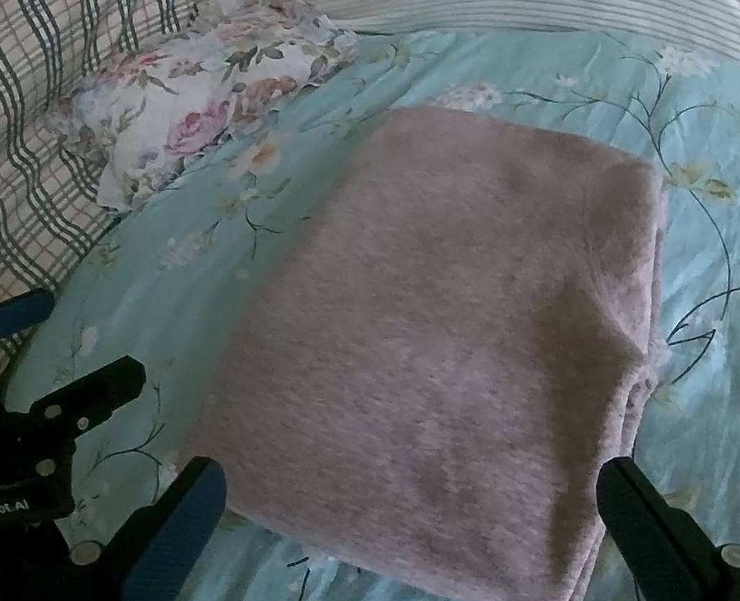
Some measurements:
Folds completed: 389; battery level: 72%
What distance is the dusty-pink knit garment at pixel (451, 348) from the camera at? About 20.3 cm.
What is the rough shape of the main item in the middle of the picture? It is roughly a four-sided shape, like an uneven rectangle.
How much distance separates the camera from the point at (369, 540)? It's roughly 16.7 cm from the lens.
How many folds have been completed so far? 389 folds
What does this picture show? A folded dusty-pink fabric item lies on a light blue floral bedspread, with a bunched floral fabric item behind it and dark gripper parts at the edges.
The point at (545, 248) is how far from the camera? 21.9 cm.
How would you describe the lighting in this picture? The lighting is rather dim and soft.
